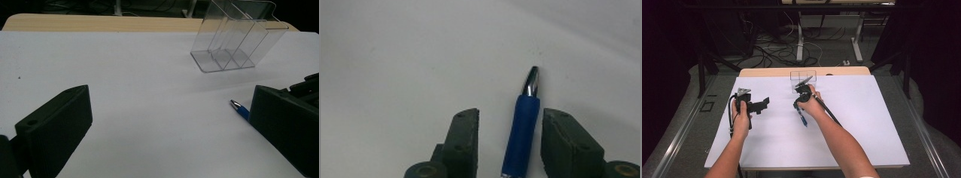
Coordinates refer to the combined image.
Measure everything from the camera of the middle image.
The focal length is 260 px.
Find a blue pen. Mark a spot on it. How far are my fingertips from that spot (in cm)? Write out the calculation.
Where the fingertips would meet: at (507, 129), depth ≈ 11.2 cm
Blue pen: at (521, 145), depth ≈ 12.1 cm
Ahead = object depth - fingertip depth = 12.1 - 11.2 = 0.9 cm
Right of the fingertips ≈ 0.7 cm
Down from the fingertips ≈ 0.8 cm
Distance = sqrt(ahead^2 + right^2 + down^2) = sqrt(0.9^2 + 0.7^2 + 0.8^2) = 1.4 cm
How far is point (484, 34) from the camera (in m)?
0.145
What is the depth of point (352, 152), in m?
0.159
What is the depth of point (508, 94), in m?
0.135
